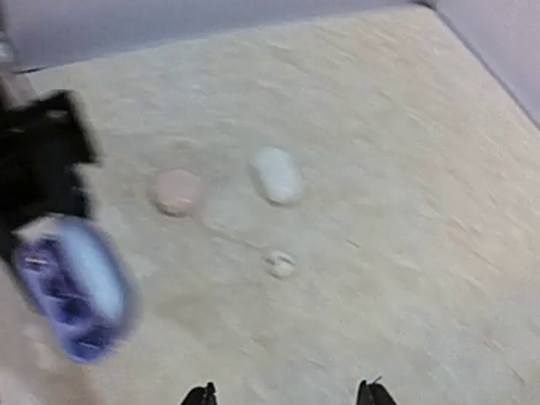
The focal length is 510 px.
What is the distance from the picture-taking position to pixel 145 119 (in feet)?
1.851

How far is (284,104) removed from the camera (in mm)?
604

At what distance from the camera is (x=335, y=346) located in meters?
0.440

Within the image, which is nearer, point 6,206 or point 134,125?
point 6,206

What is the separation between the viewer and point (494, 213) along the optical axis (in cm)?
54.5

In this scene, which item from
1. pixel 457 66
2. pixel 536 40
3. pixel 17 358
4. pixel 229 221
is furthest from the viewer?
pixel 457 66

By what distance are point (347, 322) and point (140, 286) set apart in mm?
191

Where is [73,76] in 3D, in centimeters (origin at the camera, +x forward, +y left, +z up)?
(59.3, 24.8, 15.4)

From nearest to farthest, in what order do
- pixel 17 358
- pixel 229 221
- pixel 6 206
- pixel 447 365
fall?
pixel 6 206, pixel 17 358, pixel 447 365, pixel 229 221

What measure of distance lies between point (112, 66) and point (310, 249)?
344mm

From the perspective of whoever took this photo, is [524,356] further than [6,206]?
Yes

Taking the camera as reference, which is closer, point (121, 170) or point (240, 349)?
point (240, 349)

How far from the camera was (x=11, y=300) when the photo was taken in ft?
1.390

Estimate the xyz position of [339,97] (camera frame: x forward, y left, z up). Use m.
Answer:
(0.623, -0.088, 0.131)

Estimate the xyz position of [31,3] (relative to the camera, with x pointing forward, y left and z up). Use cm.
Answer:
(56.6, 30.8, 24.7)

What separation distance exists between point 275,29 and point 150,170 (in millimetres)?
300

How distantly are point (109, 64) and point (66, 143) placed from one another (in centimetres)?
40.9

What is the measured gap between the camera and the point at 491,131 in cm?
62.1

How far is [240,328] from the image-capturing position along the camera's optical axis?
441 millimetres

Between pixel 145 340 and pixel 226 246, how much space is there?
0.396 feet

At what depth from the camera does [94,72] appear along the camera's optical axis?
60.1 centimetres

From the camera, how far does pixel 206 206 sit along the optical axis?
1.672 feet

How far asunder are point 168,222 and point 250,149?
0.127 metres
